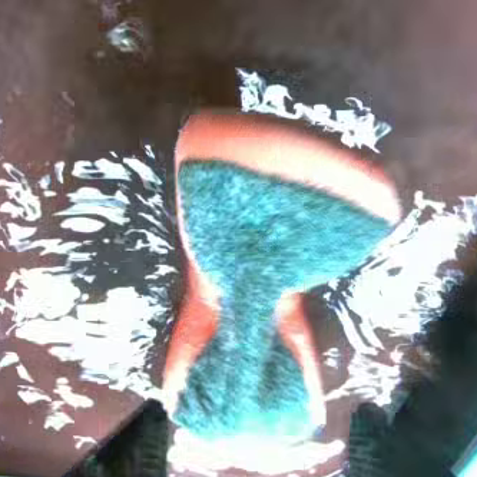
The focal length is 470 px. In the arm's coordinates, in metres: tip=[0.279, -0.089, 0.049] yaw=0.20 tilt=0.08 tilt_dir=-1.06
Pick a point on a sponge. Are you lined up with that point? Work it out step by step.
Sponge: pixel (258, 272)
Going straight down, the gripper lands at: (253, 348)
Gap right in the image ≈ 0.001 m
Gap up in the image ≈ 0.023 m
Image right, in the arm's axes = (cos(yaw), sin(yaw)) = (cos(0.20), sin(0.20)) = (0.980, 0.199)
Image up, in the arm's axes = (-sin(yaw), cos(yaw)) = (-0.199, 0.980)
Move = gap right * image right + gap up * image up = 0.001 * (0.980, 0.199) + 0.023 * (-0.199, 0.980) = (-0.004, 0.023) m
Goal = tip + move = (0.279, -0.089) + (-0.004, 0.023) = (0.275, -0.066) m
Length of the move = sqrt((-0.004)^2 + 0.023^2) = 0.023 m
Lined up (within 0.02 m)? 0.023 >= 0.02, so no
